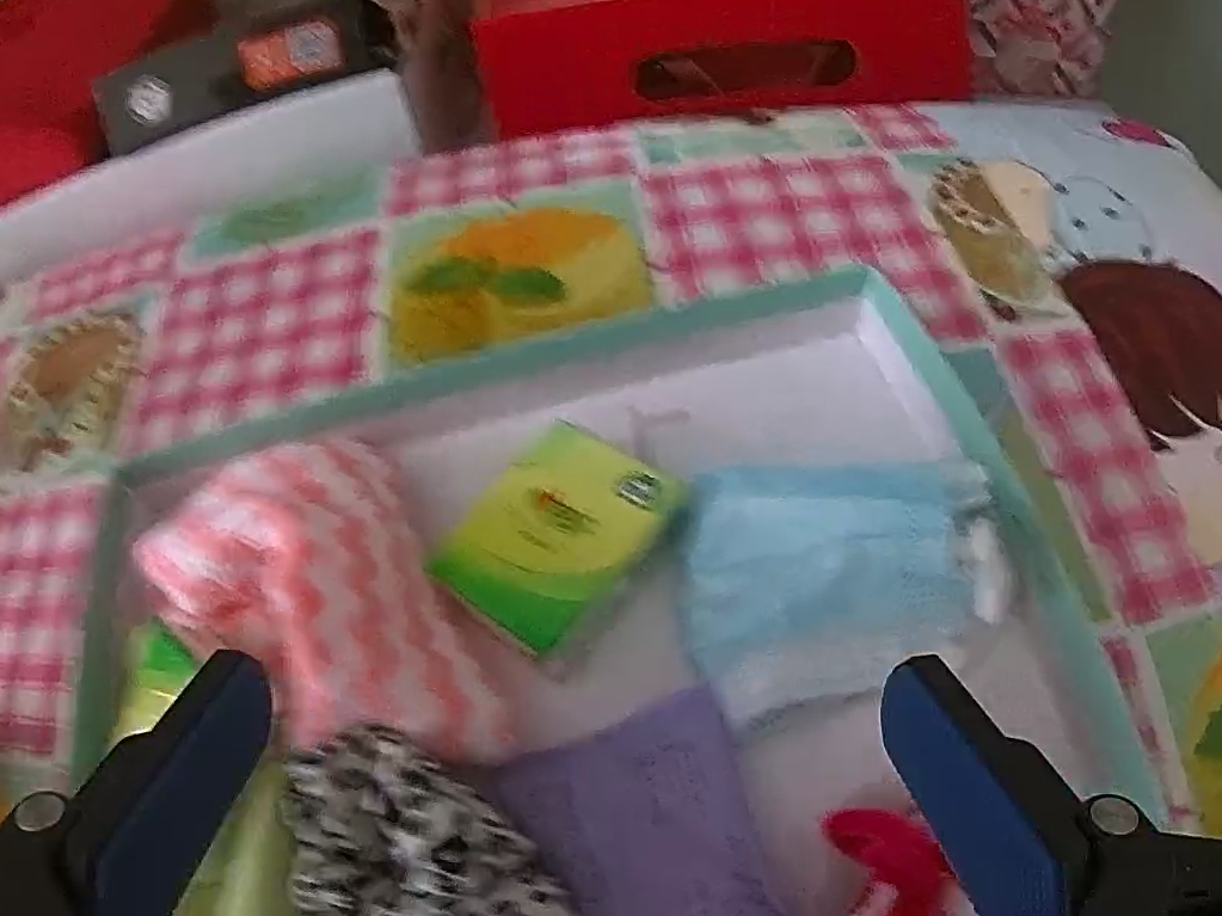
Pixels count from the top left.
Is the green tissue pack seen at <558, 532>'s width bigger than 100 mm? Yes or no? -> no
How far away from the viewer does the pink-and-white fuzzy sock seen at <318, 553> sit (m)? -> That's 0.170 m.
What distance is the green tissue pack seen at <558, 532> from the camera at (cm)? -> Roughly 20.0 cm from the viewpoint.
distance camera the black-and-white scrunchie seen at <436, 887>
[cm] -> 13.9 cm.
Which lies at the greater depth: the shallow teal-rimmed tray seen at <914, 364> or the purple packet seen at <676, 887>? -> The shallow teal-rimmed tray sits farther back.
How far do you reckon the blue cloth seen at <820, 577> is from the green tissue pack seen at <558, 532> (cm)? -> 7.1 cm
